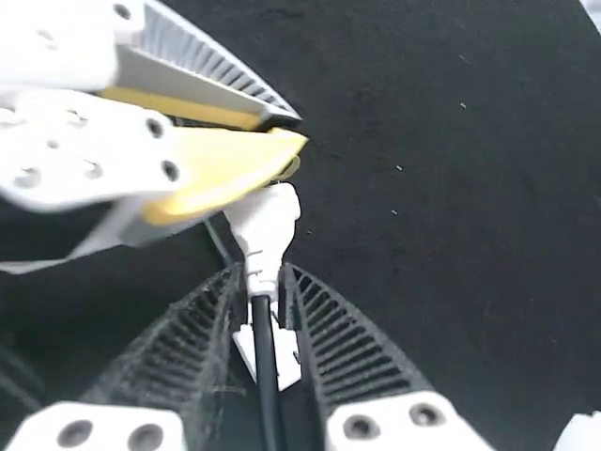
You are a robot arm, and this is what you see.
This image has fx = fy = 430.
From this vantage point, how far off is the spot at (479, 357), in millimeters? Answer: Around 256 millimeters.
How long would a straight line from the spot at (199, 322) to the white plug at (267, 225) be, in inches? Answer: It comes to 1.5 inches.
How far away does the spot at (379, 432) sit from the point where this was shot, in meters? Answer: Looks like 0.063 meters.
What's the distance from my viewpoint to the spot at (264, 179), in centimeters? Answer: 12.5 centimeters or so.
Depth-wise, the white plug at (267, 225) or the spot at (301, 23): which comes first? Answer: That's the white plug at (267, 225).
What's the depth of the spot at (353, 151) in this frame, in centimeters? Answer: 26.0 centimeters.
